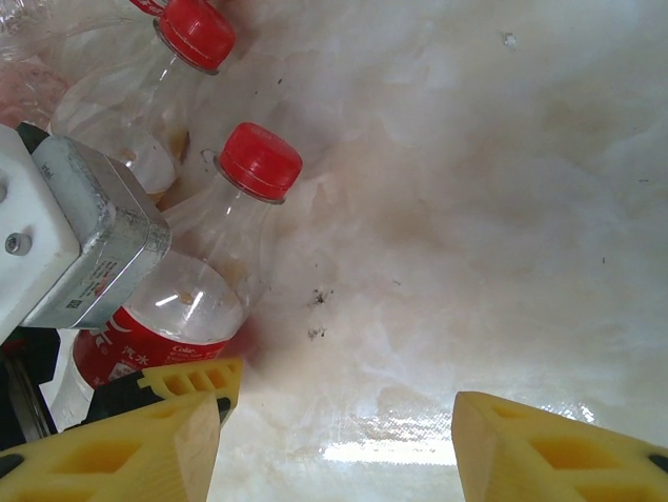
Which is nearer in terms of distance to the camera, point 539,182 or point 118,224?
point 118,224

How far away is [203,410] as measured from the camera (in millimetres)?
83

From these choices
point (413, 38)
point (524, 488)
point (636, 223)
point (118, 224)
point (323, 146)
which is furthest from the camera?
point (323, 146)

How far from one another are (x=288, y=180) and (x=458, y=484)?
0.450 feet

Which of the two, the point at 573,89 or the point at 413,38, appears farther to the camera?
the point at 413,38

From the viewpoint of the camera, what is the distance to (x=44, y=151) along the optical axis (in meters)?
0.108

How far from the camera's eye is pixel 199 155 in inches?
8.92

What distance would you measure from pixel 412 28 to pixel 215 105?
0.110m

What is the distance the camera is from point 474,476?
8.0 cm

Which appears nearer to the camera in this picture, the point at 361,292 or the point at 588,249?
the point at 588,249

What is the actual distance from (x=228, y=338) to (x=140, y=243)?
0.292 ft

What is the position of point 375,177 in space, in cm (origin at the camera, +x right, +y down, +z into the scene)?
(1.7, -3.1, 17.4)

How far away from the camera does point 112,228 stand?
0.348 feet

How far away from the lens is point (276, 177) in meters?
0.164

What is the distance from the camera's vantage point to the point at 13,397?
12.6 centimetres

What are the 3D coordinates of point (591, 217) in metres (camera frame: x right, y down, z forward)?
(0.085, -0.011, 0.135)

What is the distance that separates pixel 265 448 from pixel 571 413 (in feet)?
0.464

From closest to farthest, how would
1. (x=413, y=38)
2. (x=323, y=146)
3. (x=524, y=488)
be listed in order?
(x=524, y=488) < (x=413, y=38) < (x=323, y=146)

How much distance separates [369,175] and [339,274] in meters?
0.045

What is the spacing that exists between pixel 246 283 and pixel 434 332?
95 mm

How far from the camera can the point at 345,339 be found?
18.3 cm

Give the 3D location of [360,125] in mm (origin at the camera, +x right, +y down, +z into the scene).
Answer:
(11, -53, 177)

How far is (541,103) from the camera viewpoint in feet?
0.465
